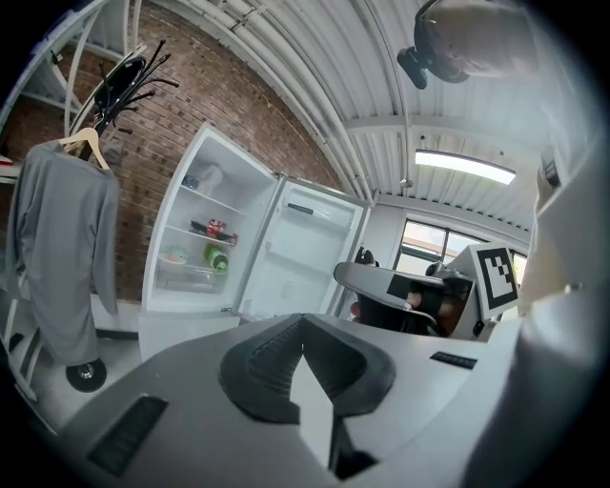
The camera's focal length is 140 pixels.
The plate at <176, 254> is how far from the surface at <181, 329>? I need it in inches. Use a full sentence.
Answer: The distance separating the surface at <181, 329> and the plate at <176, 254> is roughly 15.9 inches.
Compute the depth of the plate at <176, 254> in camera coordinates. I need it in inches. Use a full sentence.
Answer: The plate at <176, 254> is at a depth of 25.9 inches.
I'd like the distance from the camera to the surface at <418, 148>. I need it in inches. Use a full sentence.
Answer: Looking through the camera, the surface at <418, 148> is about 54.7 inches away.
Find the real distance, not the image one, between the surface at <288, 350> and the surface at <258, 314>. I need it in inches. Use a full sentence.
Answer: The direct distance between the surface at <288, 350> and the surface at <258, 314> works out to 27.7 inches.
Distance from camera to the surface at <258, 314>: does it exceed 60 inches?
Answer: no
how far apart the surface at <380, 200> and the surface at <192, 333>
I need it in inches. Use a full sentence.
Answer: From the surface at <380, 200> to the surface at <192, 333> it is 138.6 inches.
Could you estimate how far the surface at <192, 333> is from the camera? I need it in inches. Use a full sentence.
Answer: Along the camera's viewing axis, the surface at <192, 333> is 20.4 inches out.
